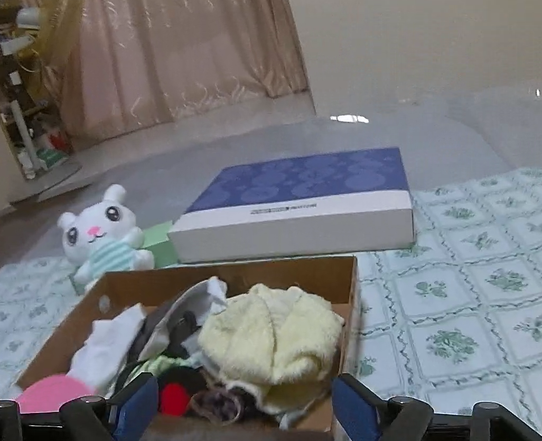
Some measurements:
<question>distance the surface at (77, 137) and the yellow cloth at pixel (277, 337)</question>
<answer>Roughly 222.1cm.</answer>
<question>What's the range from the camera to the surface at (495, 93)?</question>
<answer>About 115.4cm from the camera.</answer>
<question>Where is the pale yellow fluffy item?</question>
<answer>It is inside the open brown box.</answer>
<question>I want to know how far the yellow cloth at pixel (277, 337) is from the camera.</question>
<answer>The yellow cloth at pixel (277, 337) sits about 32.0cm away.</answer>
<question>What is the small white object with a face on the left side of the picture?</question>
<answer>A white toy animal</answer>
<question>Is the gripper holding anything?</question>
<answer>No, the gripper does not appear to be holding anything.</answer>
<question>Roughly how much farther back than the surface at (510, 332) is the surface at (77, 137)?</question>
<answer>Approximately 178.9cm.</answer>
